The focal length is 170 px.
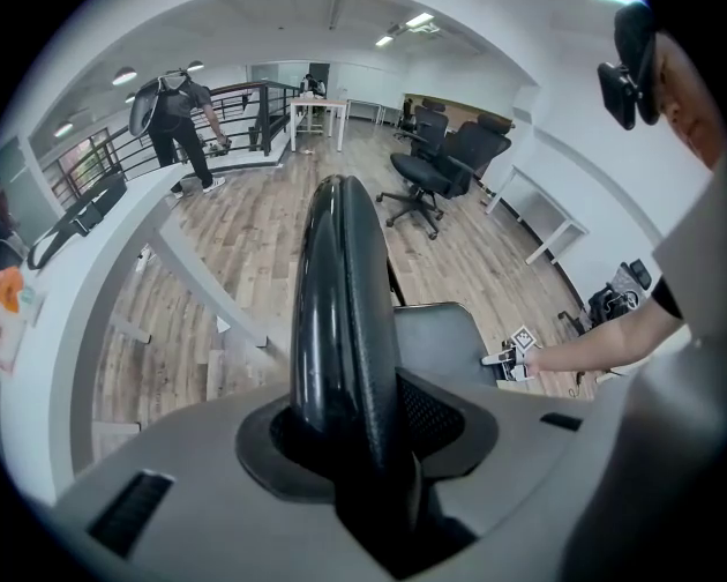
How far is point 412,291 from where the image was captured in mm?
1074

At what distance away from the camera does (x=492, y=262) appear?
1415 millimetres

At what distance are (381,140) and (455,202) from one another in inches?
105.93

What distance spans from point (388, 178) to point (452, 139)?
0.971m

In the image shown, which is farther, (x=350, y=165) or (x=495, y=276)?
(x=350, y=165)

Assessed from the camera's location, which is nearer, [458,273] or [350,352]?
[350,352]

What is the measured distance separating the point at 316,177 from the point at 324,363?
209.5 cm

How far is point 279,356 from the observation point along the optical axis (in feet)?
2.439

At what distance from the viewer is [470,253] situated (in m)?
1.411

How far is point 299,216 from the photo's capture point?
4.158ft

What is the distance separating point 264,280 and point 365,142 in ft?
11.506

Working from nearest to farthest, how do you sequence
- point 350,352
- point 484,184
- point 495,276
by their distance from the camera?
point 350,352, point 495,276, point 484,184

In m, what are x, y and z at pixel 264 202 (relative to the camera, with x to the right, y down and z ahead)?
(-0.865, -0.772, 1.306)

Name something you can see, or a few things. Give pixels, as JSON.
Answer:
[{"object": "railing", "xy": [242, 105]}]

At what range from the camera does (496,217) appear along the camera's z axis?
202.6cm

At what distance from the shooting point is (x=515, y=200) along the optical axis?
2.216 meters

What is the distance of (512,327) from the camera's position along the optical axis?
1059 mm

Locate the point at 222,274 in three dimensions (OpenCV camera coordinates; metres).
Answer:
(-0.868, -0.100, 0.896)
